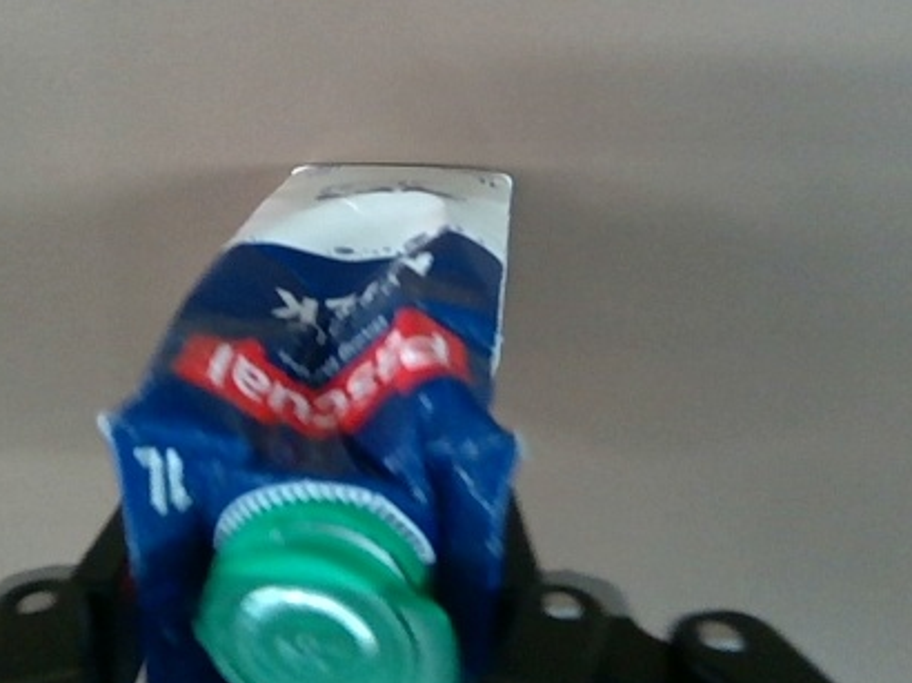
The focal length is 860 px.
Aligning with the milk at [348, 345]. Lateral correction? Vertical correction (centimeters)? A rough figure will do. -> right: 0 centimeters, then up: 4 centimeters
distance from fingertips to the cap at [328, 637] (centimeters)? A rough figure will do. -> approx. 6 centimeters
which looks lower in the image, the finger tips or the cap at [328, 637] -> the cap at [328, 637]
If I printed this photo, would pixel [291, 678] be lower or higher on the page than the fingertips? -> lower
